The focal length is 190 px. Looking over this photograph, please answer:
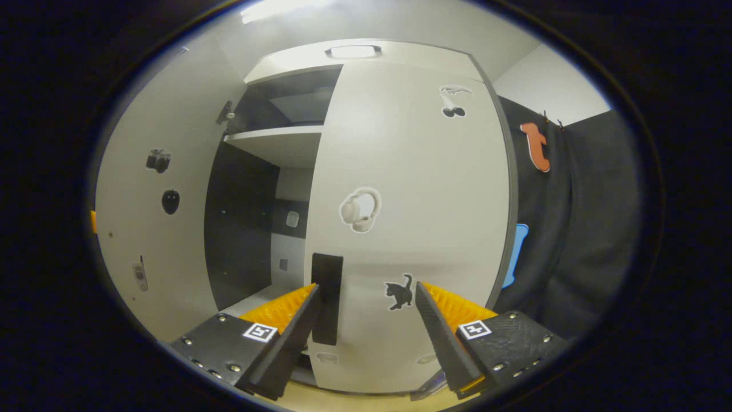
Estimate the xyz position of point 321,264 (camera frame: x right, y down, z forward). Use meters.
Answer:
(-0.042, 0.056, 0.158)

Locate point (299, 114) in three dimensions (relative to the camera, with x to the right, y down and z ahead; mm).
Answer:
(-198, -317, 442)

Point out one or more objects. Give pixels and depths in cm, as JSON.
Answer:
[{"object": "shoe cabinet", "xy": [257, 218], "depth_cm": 42.4}, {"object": "shelf", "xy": [274, 142], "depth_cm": 30.3}]

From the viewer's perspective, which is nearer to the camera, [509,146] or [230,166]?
[509,146]

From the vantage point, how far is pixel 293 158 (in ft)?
1.392

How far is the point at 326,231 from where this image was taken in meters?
0.195

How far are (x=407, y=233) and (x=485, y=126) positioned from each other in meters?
0.206

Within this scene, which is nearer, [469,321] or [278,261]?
[469,321]

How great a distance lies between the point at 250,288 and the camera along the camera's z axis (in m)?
0.382

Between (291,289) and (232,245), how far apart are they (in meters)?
0.262

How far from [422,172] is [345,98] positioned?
0.153m

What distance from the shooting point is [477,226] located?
19.2 cm

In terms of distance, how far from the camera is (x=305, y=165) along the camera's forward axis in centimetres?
49.7

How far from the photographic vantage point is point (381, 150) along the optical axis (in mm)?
197

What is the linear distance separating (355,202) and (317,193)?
4.4cm

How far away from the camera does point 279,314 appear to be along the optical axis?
88mm

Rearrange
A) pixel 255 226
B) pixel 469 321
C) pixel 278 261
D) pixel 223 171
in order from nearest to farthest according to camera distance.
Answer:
pixel 469 321, pixel 223 171, pixel 255 226, pixel 278 261

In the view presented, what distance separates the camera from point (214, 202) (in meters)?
0.266
